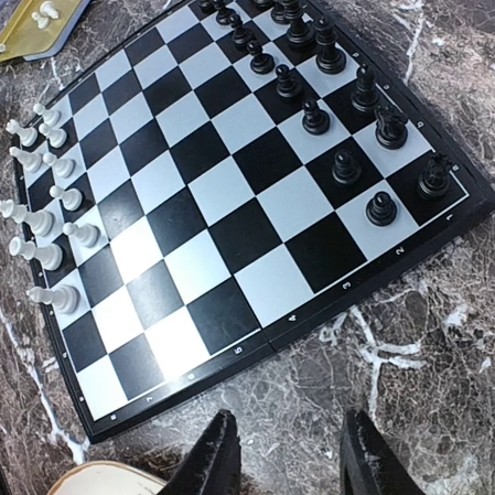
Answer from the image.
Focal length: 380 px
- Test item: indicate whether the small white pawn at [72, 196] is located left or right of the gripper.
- left
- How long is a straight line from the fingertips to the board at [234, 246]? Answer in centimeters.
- roughly 12.3 cm
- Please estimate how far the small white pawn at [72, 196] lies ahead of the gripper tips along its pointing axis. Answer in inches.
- roughly 6.3 in
